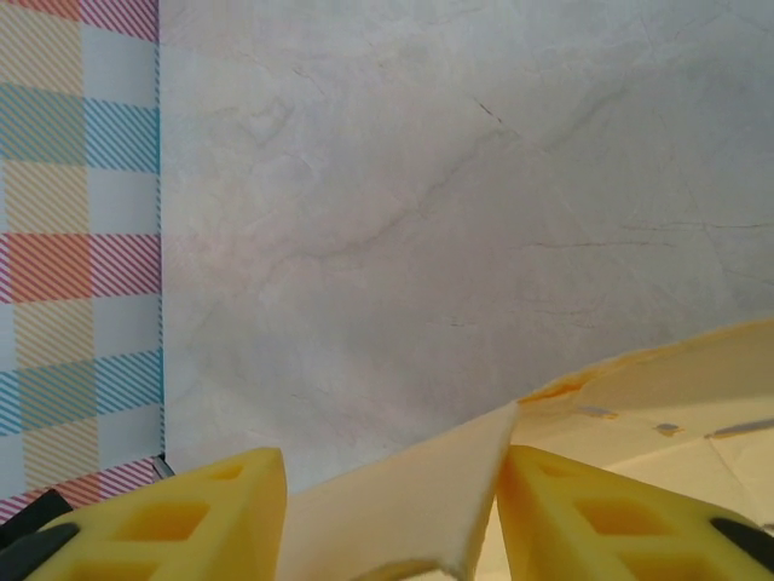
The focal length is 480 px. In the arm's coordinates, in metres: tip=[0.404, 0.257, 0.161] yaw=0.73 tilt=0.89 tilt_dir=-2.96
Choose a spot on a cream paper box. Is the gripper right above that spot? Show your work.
Cream paper box: at (675, 418)
Going straight down, the gripper lands at: (646, 366)
Error right in the picture ≈ 0.013 m
Error up in the picture ≈ -0.016 m
Picture right, in the arm's axes = (cos(yaw), sin(yaw)) = (cos(0.73), sin(0.73)) = (0.745, 0.667)
Picture up, in the arm's axes = (-sin(yaw), cos(yaw)) = (-0.667, 0.745)
Move = error right · picture right + error up · picture up = 0.013 · (0.745, 0.667) + (-0.016) · (-0.667, 0.745) = (0.020, -0.003) m
Goal = tip + move = (0.404, 0.257) + (0.020, -0.003) = (0.424, 0.254) m
Length of the move = √(0.020² + (-0.003)²) = 0.02022 m
Lined up (within 0.02 m)? 0.02022 ≥ 0.02, so no
